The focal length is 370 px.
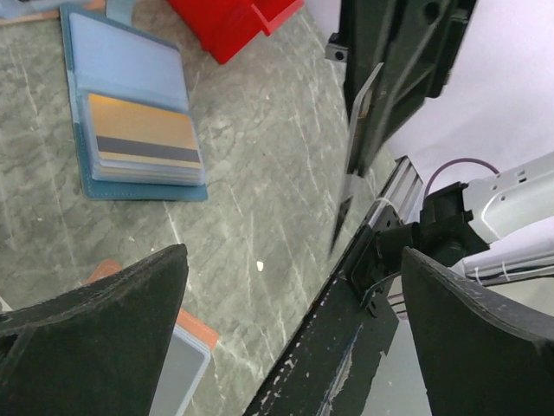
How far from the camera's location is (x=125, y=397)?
10.2cm

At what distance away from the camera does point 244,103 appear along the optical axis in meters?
0.432

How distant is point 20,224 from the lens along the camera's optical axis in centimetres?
23.9

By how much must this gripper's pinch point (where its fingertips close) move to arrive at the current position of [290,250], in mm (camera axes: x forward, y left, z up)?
(253, -9, -28)

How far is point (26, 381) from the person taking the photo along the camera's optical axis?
68mm

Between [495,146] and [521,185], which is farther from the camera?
[495,146]

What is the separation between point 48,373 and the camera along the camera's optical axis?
0.073 m

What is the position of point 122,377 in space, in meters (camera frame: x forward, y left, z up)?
(0.100, 0.040, -0.044)

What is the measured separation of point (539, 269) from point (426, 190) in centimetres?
26.5

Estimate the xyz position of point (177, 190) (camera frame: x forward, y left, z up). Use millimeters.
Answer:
(321, 82, 15)

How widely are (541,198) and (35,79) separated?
458 millimetres

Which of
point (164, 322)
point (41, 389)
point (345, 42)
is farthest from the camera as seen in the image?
point (345, 42)

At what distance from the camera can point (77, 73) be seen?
0.288 meters

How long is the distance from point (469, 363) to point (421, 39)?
0.147 metres

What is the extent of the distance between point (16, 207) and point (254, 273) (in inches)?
7.48

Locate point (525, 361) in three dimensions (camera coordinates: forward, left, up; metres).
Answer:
(0.060, -0.042, -0.026)

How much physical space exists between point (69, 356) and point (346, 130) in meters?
0.557

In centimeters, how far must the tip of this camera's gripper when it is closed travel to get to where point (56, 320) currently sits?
8.7

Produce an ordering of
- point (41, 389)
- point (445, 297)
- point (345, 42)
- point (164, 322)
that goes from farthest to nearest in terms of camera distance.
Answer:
point (345, 42) > point (164, 322) > point (445, 297) > point (41, 389)

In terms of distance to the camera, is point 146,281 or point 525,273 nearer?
point 146,281

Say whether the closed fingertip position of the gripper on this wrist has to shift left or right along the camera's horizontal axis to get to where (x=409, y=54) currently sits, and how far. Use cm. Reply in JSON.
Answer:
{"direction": "right", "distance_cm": 5.7}

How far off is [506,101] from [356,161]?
572mm

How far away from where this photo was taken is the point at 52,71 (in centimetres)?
28.6

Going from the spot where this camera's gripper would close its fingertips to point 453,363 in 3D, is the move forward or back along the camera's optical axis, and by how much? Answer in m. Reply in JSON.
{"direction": "back", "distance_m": 0.058}

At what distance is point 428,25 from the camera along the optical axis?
16.9 centimetres

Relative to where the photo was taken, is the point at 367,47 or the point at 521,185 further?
the point at 521,185

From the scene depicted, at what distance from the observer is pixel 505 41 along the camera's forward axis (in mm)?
566
